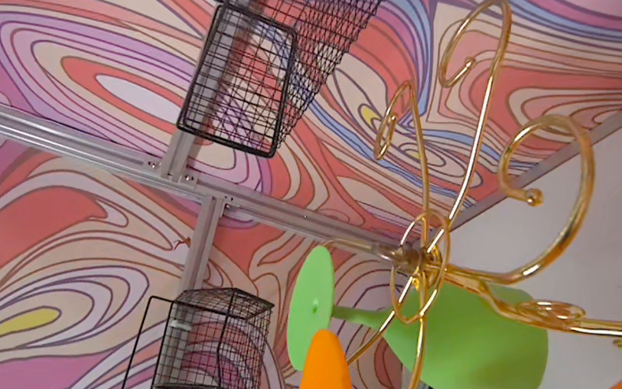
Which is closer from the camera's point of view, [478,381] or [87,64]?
[478,381]

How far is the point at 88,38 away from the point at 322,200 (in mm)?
443

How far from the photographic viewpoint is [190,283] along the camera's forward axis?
0.870 metres

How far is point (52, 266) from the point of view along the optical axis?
2.684 feet

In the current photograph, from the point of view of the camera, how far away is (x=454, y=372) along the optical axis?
357 millimetres

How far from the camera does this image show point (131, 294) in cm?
84.3

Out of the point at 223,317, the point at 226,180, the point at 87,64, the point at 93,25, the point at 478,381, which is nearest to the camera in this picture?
the point at 478,381

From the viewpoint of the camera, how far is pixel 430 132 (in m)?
0.731

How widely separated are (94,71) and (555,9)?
0.599 meters

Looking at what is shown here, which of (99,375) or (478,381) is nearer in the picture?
(478,381)

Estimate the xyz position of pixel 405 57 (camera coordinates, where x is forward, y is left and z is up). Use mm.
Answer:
(622, -114, 156)

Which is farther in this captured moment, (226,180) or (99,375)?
(226,180)

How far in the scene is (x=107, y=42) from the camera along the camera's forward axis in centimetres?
70.1

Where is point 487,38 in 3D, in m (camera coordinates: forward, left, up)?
(0.573, -0.199, 0.164)

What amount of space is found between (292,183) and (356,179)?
11.8cm

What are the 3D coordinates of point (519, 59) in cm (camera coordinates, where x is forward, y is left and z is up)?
(58.5, -24.0, 14.6)

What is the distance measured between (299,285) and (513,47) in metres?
0.372

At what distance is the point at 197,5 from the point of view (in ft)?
2.038

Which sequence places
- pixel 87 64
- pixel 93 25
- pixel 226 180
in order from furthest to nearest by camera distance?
1. pixel 226 180
2. pixel 87 64
3. pixel 93 25

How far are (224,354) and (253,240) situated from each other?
19.1 cm

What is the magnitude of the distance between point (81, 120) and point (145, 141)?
0.099 metres

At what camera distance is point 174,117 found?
0.812 meters

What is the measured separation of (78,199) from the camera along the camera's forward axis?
86.7 centimetres
